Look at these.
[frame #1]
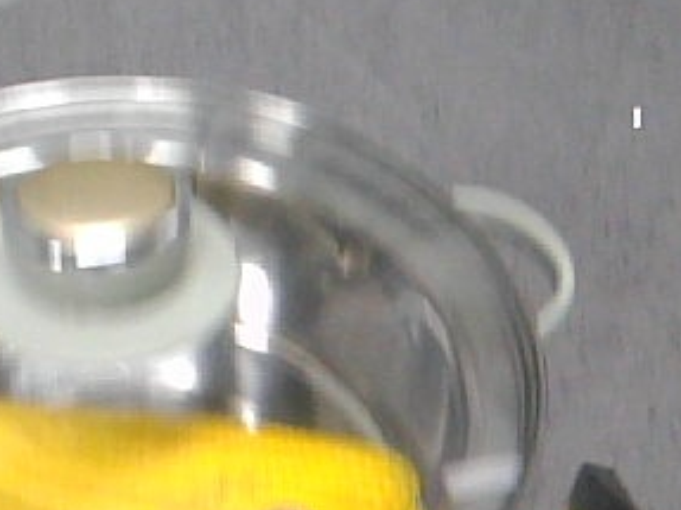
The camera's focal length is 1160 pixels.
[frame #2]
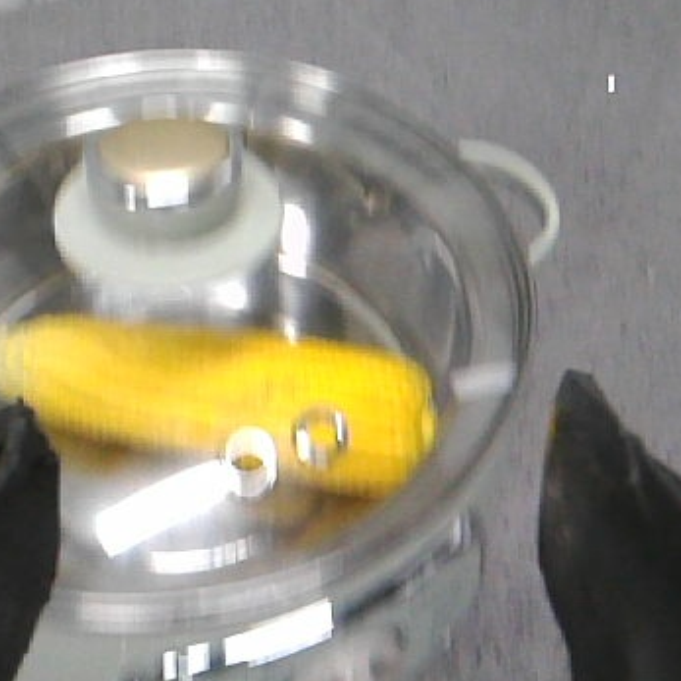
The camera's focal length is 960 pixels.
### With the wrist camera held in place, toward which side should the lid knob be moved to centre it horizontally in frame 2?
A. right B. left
A

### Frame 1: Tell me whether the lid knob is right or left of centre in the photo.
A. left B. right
A

